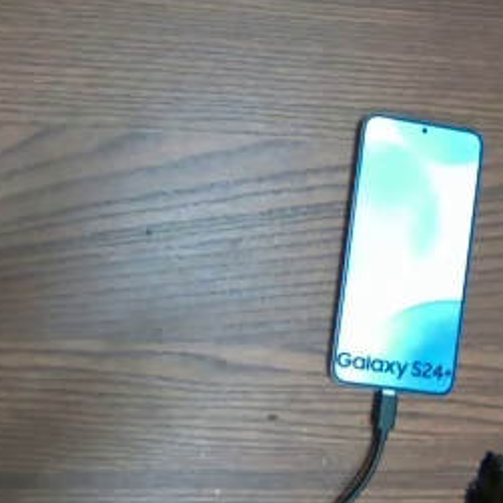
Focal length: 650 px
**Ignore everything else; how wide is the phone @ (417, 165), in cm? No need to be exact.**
Best guess: 7cm.

